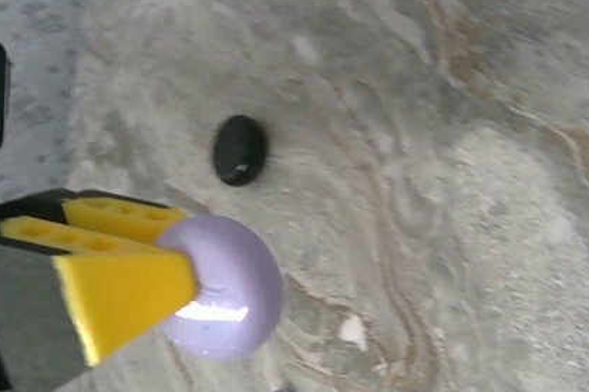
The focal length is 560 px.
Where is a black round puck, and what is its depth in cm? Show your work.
Location: (241, 144)
Edge pixels: (239, 115), (239, 185)
Span in the image = 185 - 115 = 70 px
Actual span ≈ 4.7 cm
Distance from the camera = focal length × actual span / span in the image = 560 × 4.7 / 70 = 37.6 cm
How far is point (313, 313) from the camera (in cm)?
33.6
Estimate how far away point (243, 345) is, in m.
0.179
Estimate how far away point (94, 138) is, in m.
0.619
